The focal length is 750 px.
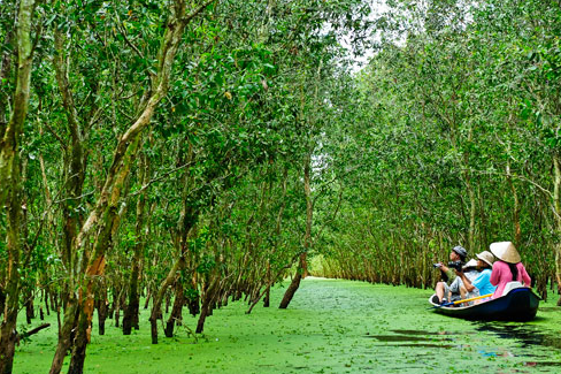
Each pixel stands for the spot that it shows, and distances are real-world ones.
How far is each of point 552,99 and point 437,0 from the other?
27.6 ft

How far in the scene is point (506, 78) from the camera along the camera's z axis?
62.8 feet

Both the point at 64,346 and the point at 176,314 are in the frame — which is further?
the point at 176,314

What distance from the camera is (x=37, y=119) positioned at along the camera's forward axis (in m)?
9.51

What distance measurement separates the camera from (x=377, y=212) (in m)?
36.8

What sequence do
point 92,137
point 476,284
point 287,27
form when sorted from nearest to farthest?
point 92,137 < point 287,27 < point 476,284

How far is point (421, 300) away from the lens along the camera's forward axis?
89.4ft

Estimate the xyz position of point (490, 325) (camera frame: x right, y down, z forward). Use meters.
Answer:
(4.72, 3.10, 17.43)

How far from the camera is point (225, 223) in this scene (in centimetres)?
1543

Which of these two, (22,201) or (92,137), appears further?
(92,137)

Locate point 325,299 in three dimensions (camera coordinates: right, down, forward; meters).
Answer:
(1.83, 4.58, 30.97)

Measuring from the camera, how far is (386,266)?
1817 inches

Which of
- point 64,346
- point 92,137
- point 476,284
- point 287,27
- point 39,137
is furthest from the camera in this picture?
point 476,284

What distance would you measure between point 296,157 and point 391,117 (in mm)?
14684

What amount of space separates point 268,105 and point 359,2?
15.9ft

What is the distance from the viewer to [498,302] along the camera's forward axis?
1782 centimetres

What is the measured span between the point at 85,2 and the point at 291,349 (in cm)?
731

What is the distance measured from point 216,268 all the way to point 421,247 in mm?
21443

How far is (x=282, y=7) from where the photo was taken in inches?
627

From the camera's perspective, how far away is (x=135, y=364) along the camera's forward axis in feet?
37.2

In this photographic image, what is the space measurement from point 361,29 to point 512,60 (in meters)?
4.17

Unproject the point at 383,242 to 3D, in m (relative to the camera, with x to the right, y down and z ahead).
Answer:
(5.90, 3.15, 43.81)
